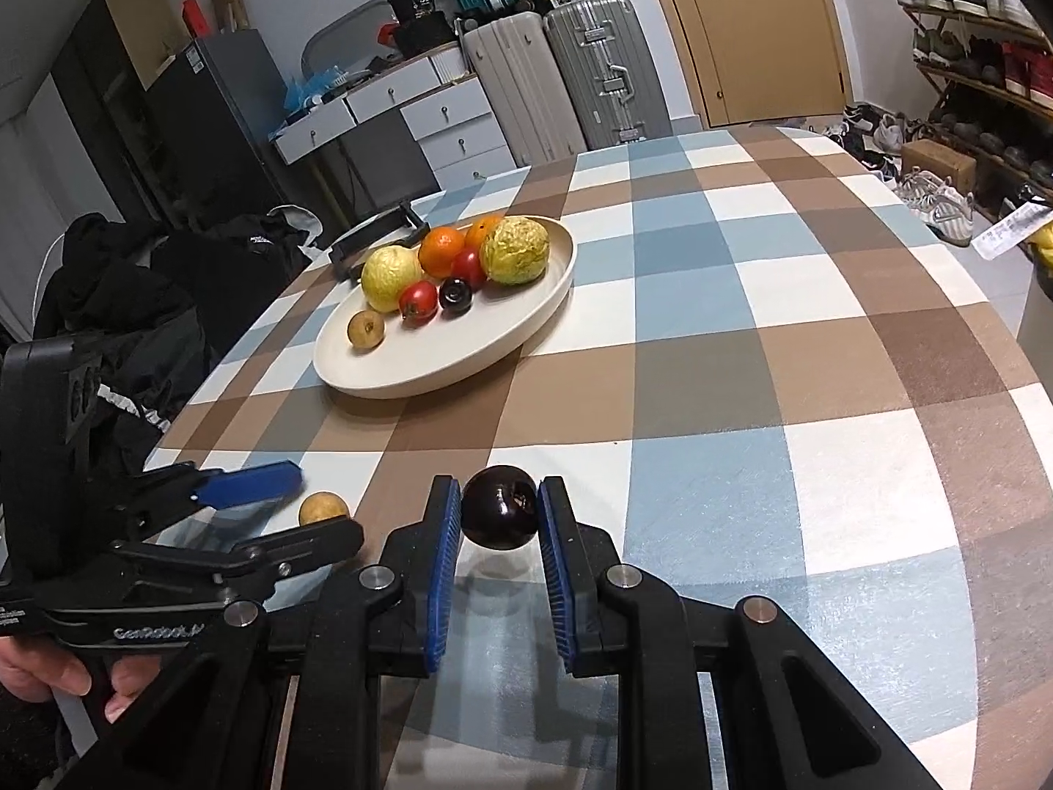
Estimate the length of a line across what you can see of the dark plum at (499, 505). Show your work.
True size ≈ 2.5 cm
Edges: (499, 464), (499, 551)
Size in pixels = 551 - 464 = 87 px
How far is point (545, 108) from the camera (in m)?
1.466
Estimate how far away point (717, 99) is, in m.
1.666
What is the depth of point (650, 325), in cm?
23.0
